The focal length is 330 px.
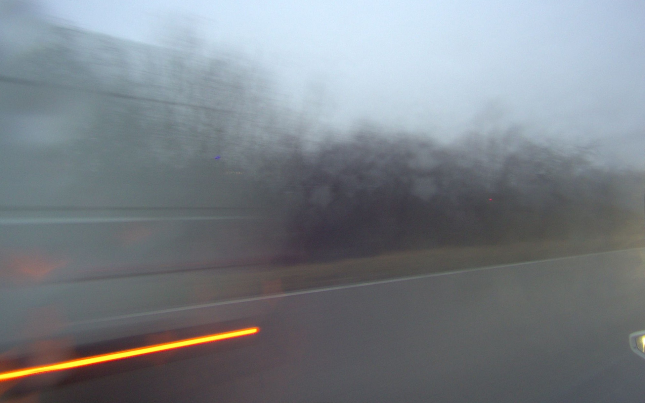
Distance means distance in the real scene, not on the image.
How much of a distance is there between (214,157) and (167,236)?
0.55 m

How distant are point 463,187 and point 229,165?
596 inches

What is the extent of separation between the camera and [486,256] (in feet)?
31.3

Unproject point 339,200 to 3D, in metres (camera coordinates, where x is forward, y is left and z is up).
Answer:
(2.60, -0.12, 0.03)

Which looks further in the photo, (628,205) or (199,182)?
(628,205)

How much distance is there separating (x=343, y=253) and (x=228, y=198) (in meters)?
0.96

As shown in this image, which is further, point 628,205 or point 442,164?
point 628,205

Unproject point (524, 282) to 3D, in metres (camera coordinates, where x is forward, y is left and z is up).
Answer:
(6.53, -3.94, -1.49)

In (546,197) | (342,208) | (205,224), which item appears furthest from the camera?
(546,197)

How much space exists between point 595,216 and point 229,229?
85.5 ft

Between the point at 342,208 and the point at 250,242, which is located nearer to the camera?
the point at 250,242

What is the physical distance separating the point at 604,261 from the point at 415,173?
6.95 metres

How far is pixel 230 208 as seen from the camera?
7.10ft

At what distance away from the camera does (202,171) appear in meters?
2.09

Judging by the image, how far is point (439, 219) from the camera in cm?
1402

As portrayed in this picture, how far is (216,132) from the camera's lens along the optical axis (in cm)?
216

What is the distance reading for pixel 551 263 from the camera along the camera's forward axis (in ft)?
28.0

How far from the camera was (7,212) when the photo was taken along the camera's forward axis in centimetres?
158

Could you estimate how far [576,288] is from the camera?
19.8 feet

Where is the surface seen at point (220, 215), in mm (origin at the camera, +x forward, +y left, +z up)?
(2131, 675, -71)

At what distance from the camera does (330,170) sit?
8.50 feet

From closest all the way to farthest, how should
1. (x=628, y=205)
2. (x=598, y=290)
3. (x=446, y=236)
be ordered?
(x=598, y=290), (x=446, y=236), (x=628, y=205)

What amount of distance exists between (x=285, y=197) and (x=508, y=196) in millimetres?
19494
